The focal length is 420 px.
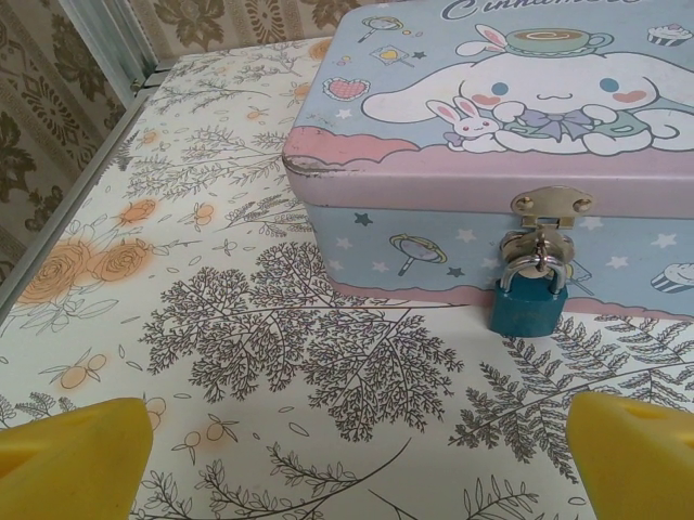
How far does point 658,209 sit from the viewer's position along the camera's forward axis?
0.401 ft

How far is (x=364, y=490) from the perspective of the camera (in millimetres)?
142

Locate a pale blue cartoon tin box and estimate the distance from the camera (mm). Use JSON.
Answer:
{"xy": [510, 119], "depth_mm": 137}

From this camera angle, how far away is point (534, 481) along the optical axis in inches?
5.37

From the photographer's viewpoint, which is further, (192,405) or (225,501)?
(192,405)

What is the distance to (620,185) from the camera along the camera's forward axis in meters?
0.118

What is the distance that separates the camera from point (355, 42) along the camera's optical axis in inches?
7.32

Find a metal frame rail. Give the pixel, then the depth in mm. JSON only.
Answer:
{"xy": [114, 43], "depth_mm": 405}

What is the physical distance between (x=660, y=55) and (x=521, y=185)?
78mm

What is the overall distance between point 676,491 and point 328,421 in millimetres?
114

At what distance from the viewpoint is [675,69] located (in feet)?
0.458

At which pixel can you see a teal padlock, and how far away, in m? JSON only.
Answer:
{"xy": [529, 298], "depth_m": 0.150}

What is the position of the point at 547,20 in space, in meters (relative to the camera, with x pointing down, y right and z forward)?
(-0.099, 0.081, 0.173)

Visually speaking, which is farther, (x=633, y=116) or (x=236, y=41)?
(x=236, y=41)

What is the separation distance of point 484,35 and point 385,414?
157 millimetres

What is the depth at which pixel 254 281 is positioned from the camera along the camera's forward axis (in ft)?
0.681

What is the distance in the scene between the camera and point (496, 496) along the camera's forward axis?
135 mm

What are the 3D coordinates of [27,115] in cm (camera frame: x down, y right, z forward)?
(-11.5, -25.7, 33.2)

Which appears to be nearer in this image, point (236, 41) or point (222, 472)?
point (222, 472)

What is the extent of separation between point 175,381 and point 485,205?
144 mm
